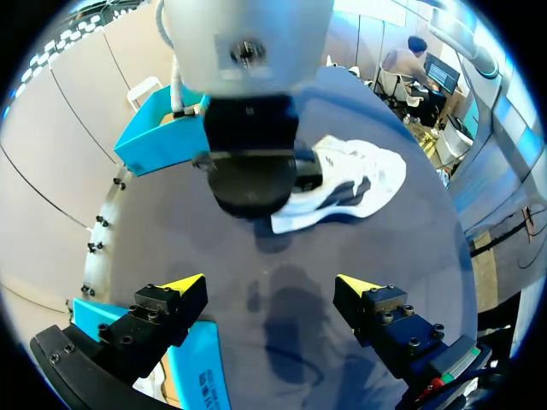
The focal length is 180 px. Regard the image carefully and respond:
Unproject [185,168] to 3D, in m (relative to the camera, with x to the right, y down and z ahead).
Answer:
(-0.237, -0.112, 0.451)

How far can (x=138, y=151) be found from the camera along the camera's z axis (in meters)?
0.384

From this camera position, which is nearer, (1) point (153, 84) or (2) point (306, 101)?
(2) point (306, 101)

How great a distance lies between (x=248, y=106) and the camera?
0.103m

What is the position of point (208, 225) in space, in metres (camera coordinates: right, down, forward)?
(-0.133, 0.035, 0.363)

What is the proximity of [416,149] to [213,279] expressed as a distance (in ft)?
2.176

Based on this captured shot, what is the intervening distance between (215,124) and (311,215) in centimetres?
20.9

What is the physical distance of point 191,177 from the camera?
433 mm

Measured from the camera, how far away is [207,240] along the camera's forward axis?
0.347m

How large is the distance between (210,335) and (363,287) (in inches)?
10.71

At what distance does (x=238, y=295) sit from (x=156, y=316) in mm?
264

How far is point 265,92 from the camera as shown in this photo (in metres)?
0.082

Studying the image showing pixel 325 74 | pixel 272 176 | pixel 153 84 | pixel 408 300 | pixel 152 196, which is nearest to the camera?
pixel 272 176

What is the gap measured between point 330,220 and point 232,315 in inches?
10.07

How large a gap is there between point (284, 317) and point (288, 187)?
243 millimetres

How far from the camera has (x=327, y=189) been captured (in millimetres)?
251

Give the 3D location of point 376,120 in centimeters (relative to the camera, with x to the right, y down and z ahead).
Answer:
(35.5, -30.0, 48.5)

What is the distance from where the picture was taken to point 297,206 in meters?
0.261

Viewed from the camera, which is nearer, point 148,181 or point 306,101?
point 148,181

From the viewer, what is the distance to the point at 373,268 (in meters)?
0.288

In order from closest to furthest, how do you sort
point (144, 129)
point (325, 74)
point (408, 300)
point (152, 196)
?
point (408, 300) < point (152, 196) < point (144, 129) < point (325, 74)

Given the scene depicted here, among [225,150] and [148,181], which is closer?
[225,150]

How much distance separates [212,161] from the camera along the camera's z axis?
0.435 feet
